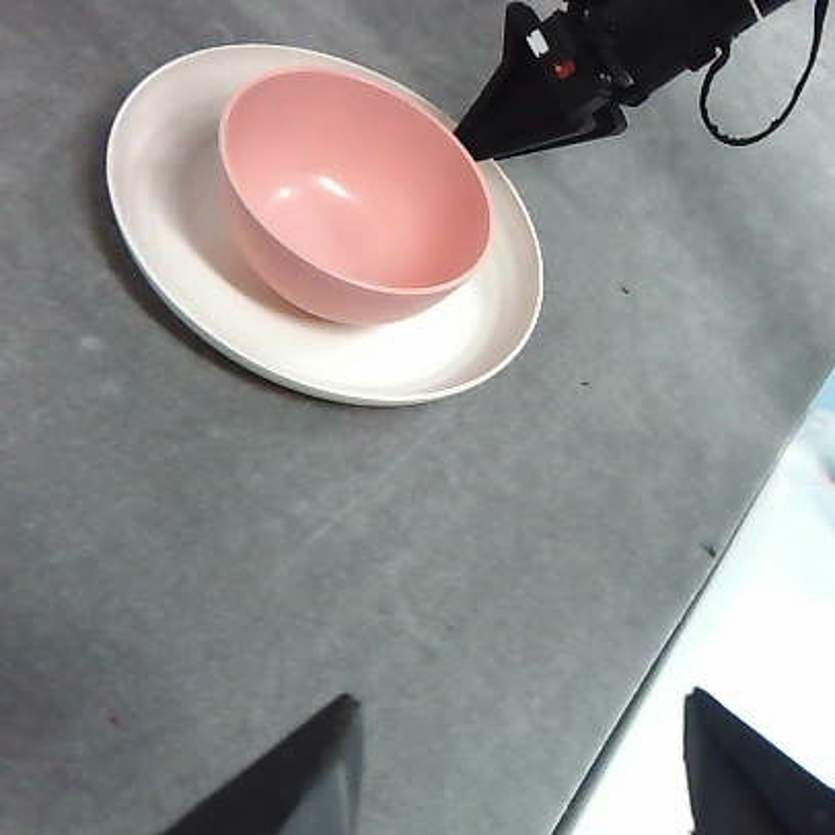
fingertip move to the bowl seen at x=360, y=206 - 81 mm to the left, 43 mm up, 371 mm forward
the white plate seen at x=434, y=354 distance along gripper axis - 332 mm
lateral correction for the white plate seen at x=434, y=354 - left
